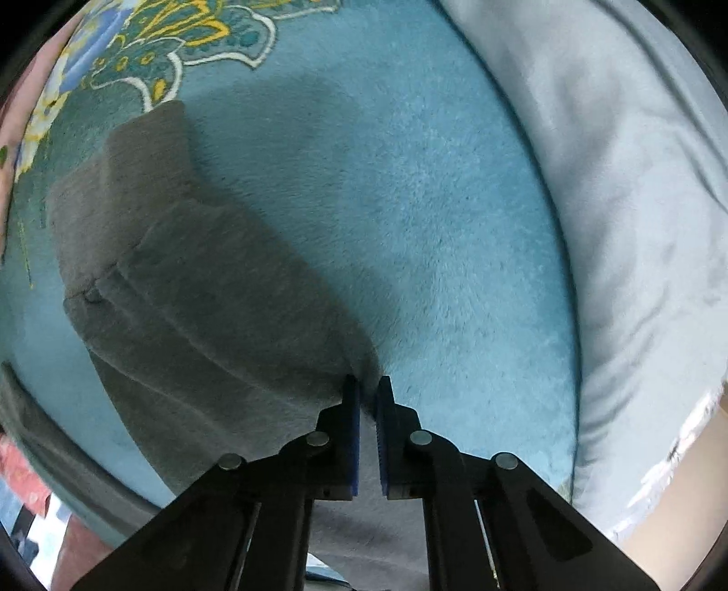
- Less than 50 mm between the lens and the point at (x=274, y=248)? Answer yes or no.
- No.
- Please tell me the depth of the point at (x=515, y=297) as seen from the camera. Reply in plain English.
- That's 131 mm.
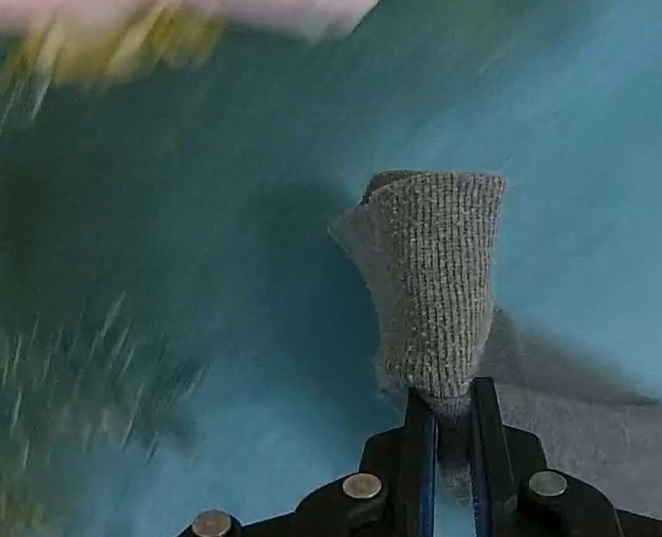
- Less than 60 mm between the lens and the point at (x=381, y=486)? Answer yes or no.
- No.
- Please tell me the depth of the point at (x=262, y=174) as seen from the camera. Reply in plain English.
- That's 226 mm.
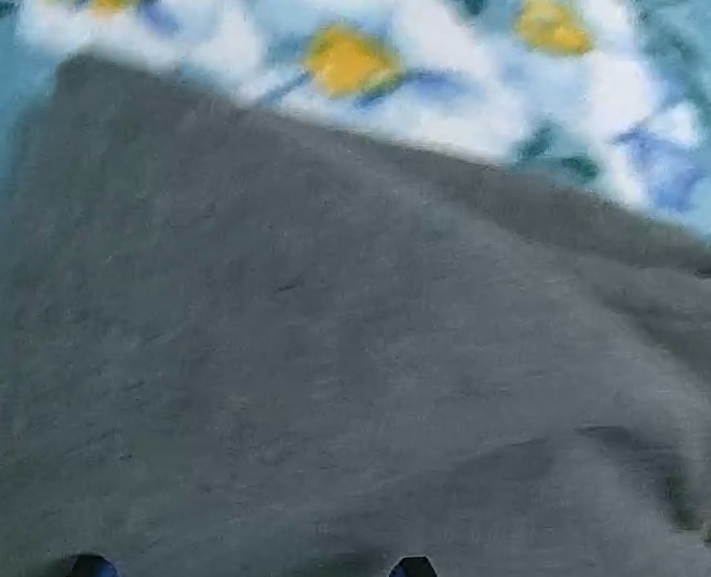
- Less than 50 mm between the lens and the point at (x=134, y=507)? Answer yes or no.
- No.
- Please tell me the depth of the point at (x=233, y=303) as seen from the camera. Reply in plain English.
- That's 140 mm.
